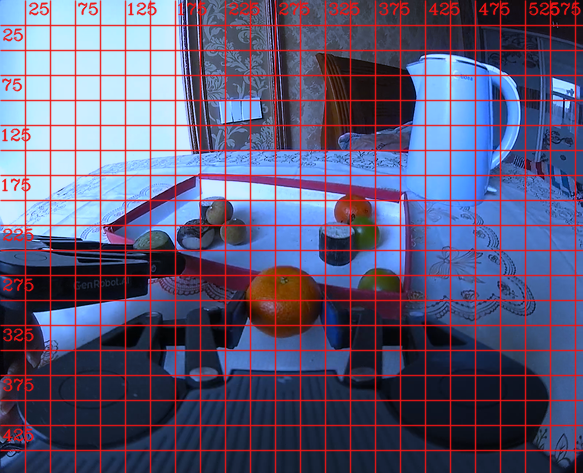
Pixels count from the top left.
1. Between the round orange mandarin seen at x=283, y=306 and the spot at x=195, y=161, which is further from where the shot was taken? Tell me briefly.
The spot at x=195, y=161 is further away.
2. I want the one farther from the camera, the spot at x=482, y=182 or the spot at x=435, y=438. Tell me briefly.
The spot at x=482, y=182 is further away.
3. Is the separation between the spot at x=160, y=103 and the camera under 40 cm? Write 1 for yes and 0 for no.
0
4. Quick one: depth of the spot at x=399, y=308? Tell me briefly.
About 17.1 cm from the camera.
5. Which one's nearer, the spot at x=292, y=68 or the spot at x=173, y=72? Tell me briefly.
The spot at x=173, y=72 is closest.
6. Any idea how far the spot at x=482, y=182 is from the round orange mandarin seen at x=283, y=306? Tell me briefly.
approx 40.6 cm
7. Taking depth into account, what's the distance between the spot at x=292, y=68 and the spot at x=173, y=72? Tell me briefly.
They're about 54.5 cm apart.
